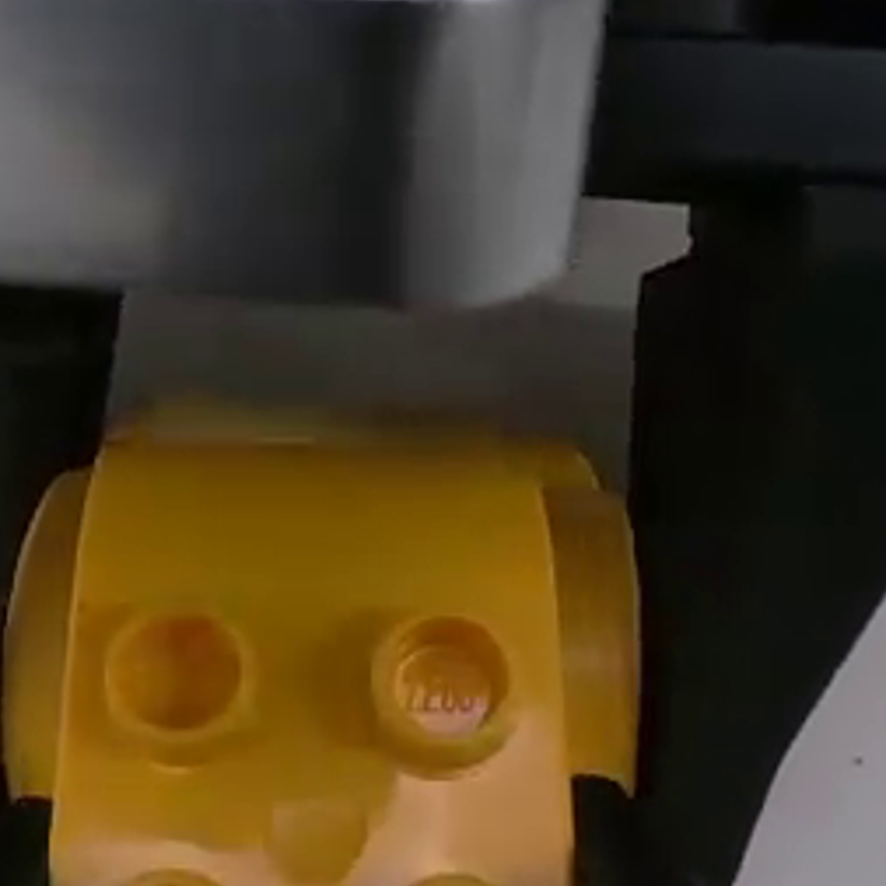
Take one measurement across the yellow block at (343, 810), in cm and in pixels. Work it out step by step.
Physical span ≈ 3.1 cm
Edges: (57, 810), (565, 810)
Apparent span = 565 - 57 = 508 px
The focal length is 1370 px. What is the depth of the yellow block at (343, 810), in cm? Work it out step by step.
Distance from the camera = focal length × physical span / apparent span = 1370 × 3.1 / 508 = 8.4 cm
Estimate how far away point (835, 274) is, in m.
0.09
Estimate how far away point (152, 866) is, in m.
0.08
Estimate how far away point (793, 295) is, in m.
0.09
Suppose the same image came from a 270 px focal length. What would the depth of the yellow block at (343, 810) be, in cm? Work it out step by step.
Distance from the camera = focal length × physical span / apparent span = 270 × 3.1 / 508 = 1.6 cm
